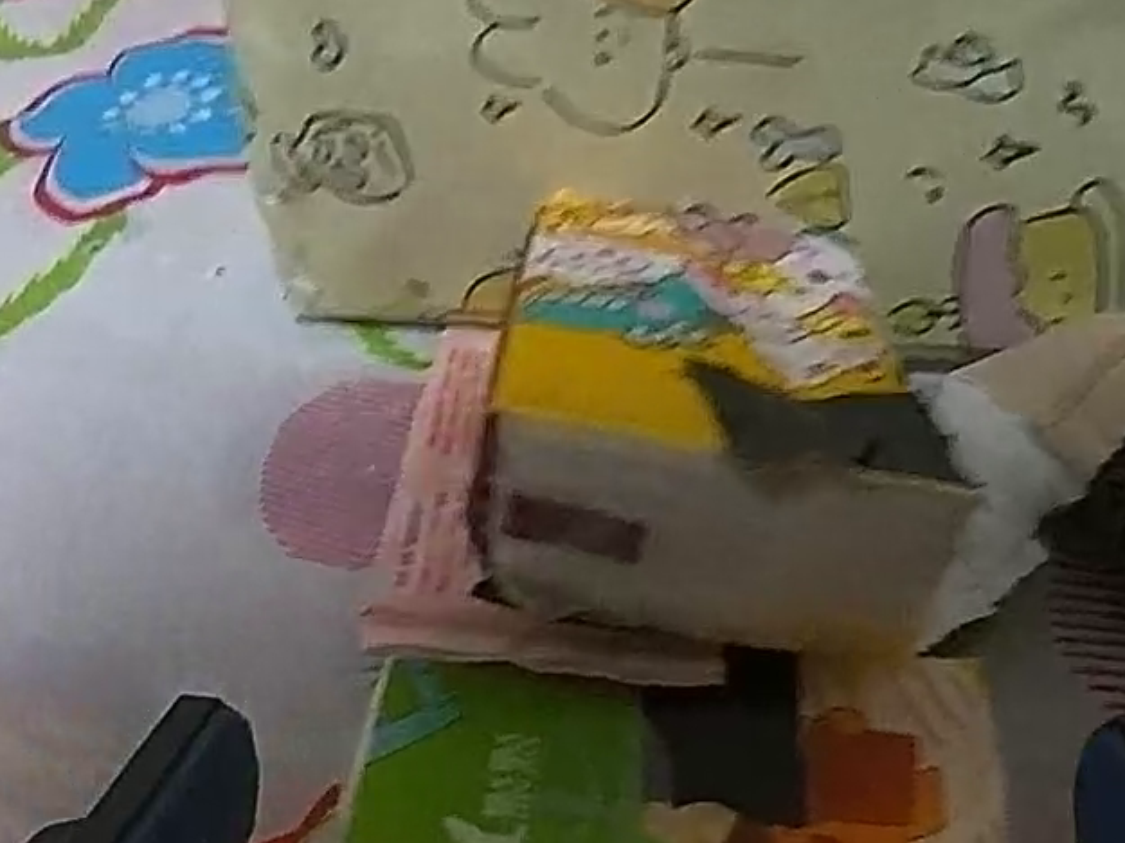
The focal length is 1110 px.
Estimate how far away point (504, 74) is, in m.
0.153
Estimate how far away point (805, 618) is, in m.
0.114
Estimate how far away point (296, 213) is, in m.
0.174
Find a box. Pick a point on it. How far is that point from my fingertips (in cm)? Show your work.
Where the fingertips would meet: at (656, 694), depth ≈ 13.1 cm
Box: at (713, 451), depth ≈ 10.6 cm
Ahead = object depth - fingertip depth = 10.6 - 13.1 = -2.5 cm
Right of the fingertips ≈ 0.5 cm
Down from the fingertips ≈ -3.0 cm
Straight-line distance = √(ahead² + right² + down²) = √((-2.5)² + 0.5² + (-3.0)²) = 3.9 cm
